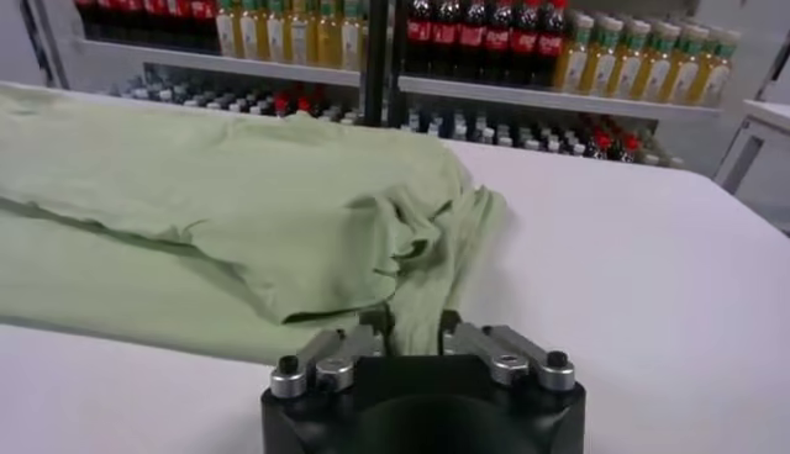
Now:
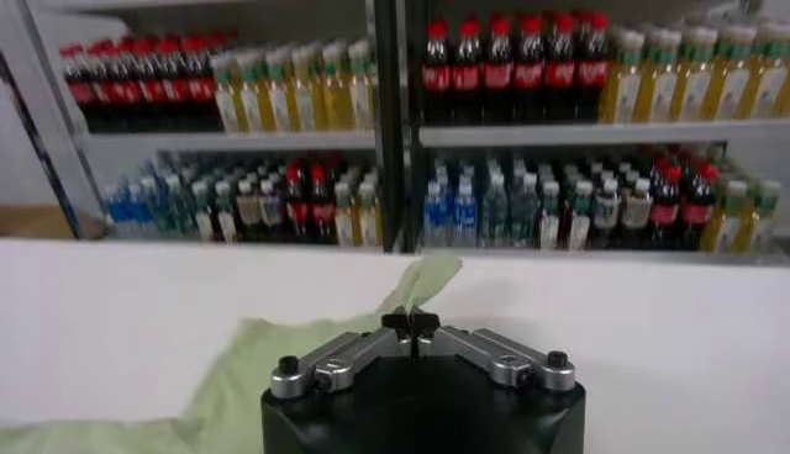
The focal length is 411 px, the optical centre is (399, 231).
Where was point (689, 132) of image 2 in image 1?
[620, 107]
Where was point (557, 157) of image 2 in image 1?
[515, 120]
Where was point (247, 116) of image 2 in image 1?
[244, 42]
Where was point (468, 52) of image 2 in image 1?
[448, 11]
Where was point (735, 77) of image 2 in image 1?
[660, 65]
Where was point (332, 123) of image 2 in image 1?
[322, 60]
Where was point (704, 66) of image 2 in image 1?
[637, 52]
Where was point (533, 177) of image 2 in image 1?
[492, 131]
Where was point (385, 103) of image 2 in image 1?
[372, 47]
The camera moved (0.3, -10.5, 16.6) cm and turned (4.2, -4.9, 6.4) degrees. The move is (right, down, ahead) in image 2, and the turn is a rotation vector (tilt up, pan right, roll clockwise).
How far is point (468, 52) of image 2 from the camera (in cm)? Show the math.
Same point in image 1: (448, 11)
Lens distortion: small
With the camera's turn undone = (448, 11) rotated by (-4.2, 4.9, -6.4) degrees = (459, 40)
Disparity in y = 40 - 52 = -12 px
Pixels from centre = 40 - 231 = -191 px
Depth = (focal length × move down - pixels from centre × move ahead) / disparity = (411 × (-10.5) - (-191) × 16.6) / (-12) = (-4315.5 - (-3170.6)) / (-12) = -1144.9 / (-12) = 95.4 cm
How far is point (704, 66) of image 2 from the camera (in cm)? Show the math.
Same point in image 1: (637, 52)
Lens distortion: small
With the camera's turn undone = (637, 52) rotated by (-4.2, 4.9, -6.4) degrees = (657, 51)
Disparity in x = 657 - 704 = -47 px
Pixels from centre = 657 - 399 = 258 px
Depth = (focal length × move right - pixels from centre × move ahead) / disparity = (411 × 0.3 - 258 × 16.6) / (-47) = (123.3 - 4282.8) / (-47) = -4159.5 / (-47) = 88.5 cm
